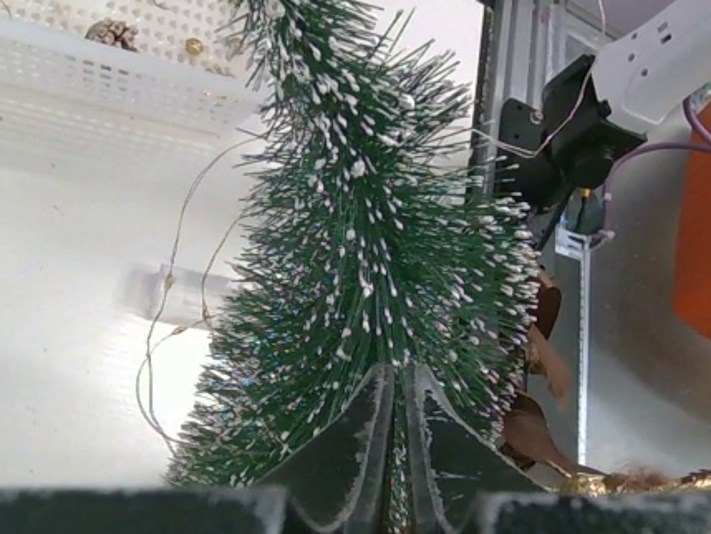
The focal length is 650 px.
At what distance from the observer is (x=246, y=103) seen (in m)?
0.471

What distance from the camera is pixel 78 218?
46.4 centimetres

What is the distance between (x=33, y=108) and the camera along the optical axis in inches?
18.97

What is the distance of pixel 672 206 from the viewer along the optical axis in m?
0.730

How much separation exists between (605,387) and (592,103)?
256 mm

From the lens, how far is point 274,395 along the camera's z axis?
0.173 m

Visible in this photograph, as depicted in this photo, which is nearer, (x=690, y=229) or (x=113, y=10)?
(x=113, y=10)

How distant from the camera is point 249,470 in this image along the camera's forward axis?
0.183 metres

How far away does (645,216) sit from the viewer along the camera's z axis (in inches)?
27.72

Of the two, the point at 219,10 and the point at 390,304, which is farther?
the point at 219,10

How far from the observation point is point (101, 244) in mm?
463

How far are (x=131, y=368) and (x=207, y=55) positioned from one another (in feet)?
0.885

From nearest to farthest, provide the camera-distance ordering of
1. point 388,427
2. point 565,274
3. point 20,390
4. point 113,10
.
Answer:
1. point 388,427
2. point 20,390
3. point 113,10
4. point 565,274

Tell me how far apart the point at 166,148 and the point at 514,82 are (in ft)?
1.266

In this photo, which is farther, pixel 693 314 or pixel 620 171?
pixel 620 171

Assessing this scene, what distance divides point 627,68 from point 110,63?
0.371 meters

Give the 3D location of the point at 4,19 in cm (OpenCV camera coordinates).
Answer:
(-19.8, -14.0, 38.8)

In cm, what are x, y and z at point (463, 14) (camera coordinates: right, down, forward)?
(11.9, -27.8, 71.7)

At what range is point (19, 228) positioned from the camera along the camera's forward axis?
446 mm

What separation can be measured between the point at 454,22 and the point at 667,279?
1.184 ft

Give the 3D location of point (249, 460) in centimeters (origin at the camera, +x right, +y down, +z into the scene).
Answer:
(-3.0, 5.5, 18.3)

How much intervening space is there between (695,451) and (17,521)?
0.680 meters

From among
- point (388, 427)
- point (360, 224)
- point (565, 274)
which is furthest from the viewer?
point (565, 274)
